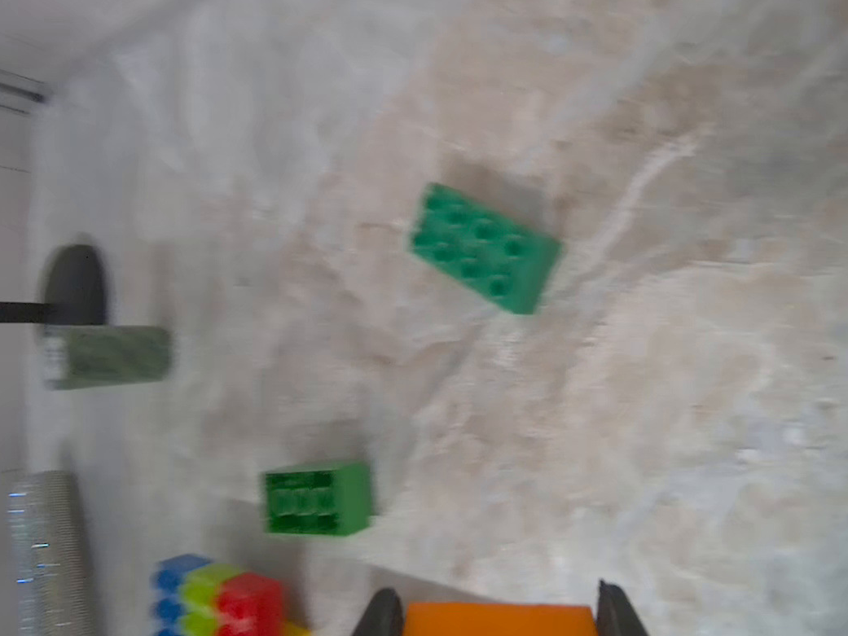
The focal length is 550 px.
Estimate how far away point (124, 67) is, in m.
0.51
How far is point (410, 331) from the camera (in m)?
0.30
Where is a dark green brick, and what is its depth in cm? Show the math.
Pixel: (489, 252)
Opposite edges: (464, 284), (498, 212)
Size in pixels = √((498 − 464)² + (284 − 212)²) = 80 px
Real size ≈ 3.4 cm
Depth = focal length × real size ÷ size in pixels = 550 × 3.4 ÷ 80 = 23.4 cm
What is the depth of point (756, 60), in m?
0.20
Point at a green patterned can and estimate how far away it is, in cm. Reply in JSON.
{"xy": [86, 353], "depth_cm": 36.5}
